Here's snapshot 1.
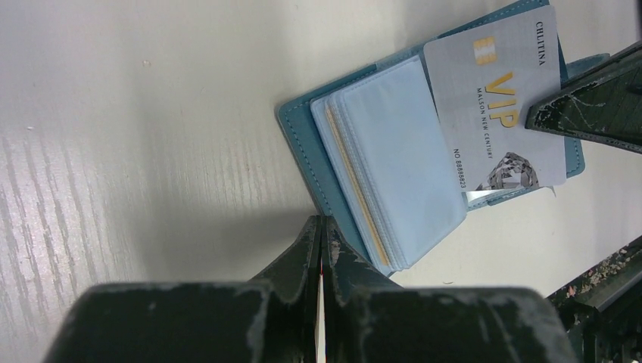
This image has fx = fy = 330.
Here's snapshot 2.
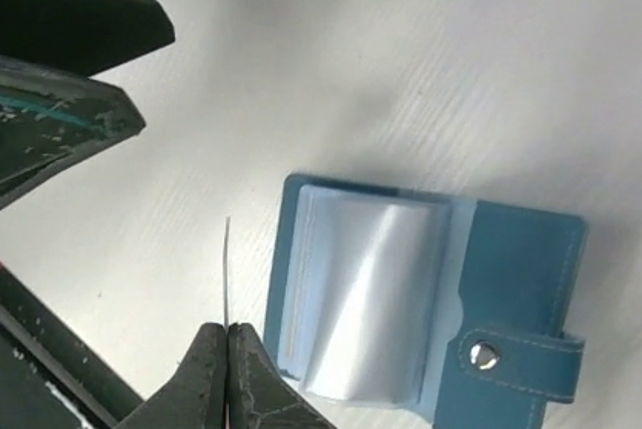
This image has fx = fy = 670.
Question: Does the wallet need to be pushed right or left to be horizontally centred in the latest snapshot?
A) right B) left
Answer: B)

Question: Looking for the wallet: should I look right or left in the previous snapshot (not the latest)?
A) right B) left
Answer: A)

